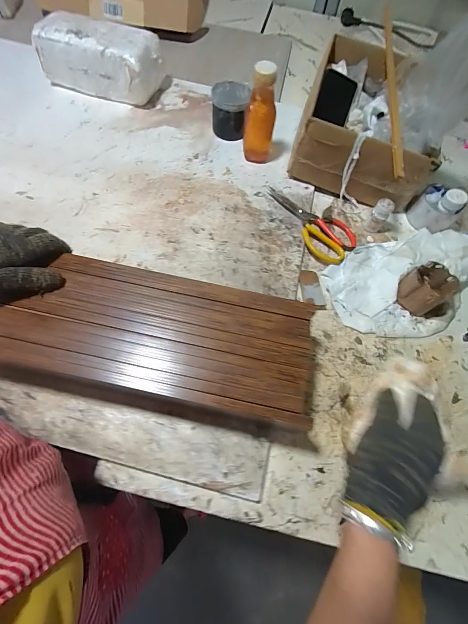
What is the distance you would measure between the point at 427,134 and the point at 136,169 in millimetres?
535

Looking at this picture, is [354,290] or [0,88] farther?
[0,88]

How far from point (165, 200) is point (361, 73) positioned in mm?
484

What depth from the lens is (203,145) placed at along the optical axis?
0.634 meters

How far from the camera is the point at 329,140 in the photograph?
514mm

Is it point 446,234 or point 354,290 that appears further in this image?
point 446,234

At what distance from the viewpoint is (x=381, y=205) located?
535mm

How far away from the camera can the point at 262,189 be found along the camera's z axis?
58.7cm

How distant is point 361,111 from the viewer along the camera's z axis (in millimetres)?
596

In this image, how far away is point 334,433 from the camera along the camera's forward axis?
41.2cm

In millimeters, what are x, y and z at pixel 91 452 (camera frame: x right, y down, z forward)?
(-180, 178, 366)

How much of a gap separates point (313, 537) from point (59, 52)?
3.239 ft

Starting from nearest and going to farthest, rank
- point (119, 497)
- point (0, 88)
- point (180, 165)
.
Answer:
point (119, 497) → point (180, 165) → point (0, 88)

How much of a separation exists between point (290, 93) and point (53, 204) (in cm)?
68.7

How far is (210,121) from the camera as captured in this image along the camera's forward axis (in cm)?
67.0

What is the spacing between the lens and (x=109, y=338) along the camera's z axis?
0.344 m

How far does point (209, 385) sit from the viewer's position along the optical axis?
1.075 feet

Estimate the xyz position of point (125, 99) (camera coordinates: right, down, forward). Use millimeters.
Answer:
(-249, -489, 667)

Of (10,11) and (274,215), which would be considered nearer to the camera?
(274,215)

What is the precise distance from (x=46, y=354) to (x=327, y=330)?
39.7cm

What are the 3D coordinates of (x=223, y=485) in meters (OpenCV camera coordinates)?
(-0.012, 0.217, 0.361)

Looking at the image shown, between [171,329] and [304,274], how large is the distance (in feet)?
0.881

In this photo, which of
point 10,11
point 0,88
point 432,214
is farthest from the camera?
point 10,11
